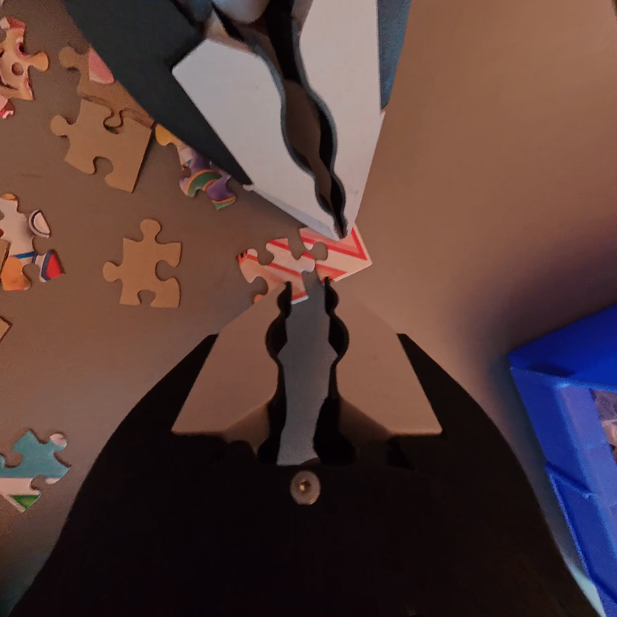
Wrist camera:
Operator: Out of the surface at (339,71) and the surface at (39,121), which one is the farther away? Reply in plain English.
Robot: The farther one is the surface at (39,121).
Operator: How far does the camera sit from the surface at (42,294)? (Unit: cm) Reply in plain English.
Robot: The camera is 15.1 cm from the surface at (42,294).
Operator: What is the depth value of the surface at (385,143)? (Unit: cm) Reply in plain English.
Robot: The surface at (385,143) sits about 15.7 cm away.
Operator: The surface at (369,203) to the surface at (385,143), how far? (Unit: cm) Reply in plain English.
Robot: approx 3.7 cm
